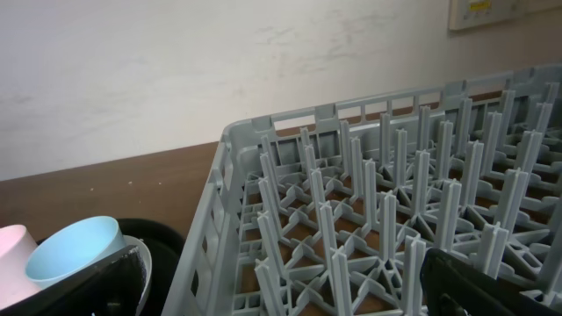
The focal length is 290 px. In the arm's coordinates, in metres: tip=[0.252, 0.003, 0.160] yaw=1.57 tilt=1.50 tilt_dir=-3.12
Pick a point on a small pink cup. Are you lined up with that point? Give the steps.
Small pink cup: pixel (18, 245)
Going straight down, the gripper lands: below the picture
Error right in the picture ≈ -0.265 m
Error up in the picture ≈ 0.124 m
Picture right, in the arm's axes = (cos(yaw), sin(yaw)) = (cos(1.57), sin(1.57)) = (0.001, 1.000)
Picture up, in the arm's axes = (-sin(yaw), cos(yaw)) = (-1.000, 0.001)
Move = error right × picture right + error up × picture up = -0.265 × (0.001, 1.000) + 0.124 × (-1.000, 0.001) = (-0.124, -0.265) m
Target = tip + move = (0.252, 0.003) + (-0.124, -0.265) = (0.128, -0.262) m
Length of the move = √((-0.124)² + (-0.265)²) = 0.293 m
Lined up (within 0.02 m)? 0.293 ≥ 0.02, so no
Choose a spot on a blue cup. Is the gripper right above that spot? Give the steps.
Blue cup: pixel (89, 240)
Going straight down, the gripper lands: below the picture
Error right in the picture ≈ -0.215 m
Error up in the picture ≈ 0.141 m
Picture right, in the arm's axes = (cos(yaw), sin(yaw)) = (cos(1.57), sin(1.57)) = (0.001, 1.000)
Picture up, in the arm's axes = (-sin(yaw), cos(yaw)) = (-1.000, 0.001)
Move = error right × picture right + error up × picture up = -0.215 × (0.001, 1.000) + 0.141 × (-1.000, 0.001) = (-0.141, -0.215) m
Target = tip + move = (0.252, 0.003) + (-0.141, -0.215) = (0.111, -0.212) m
Length of the move = √((-0.141)² + (-0.215)²) = 0.257 m
Lined up (within 0.02 m)? 0.257 ≥ 0.02, so no
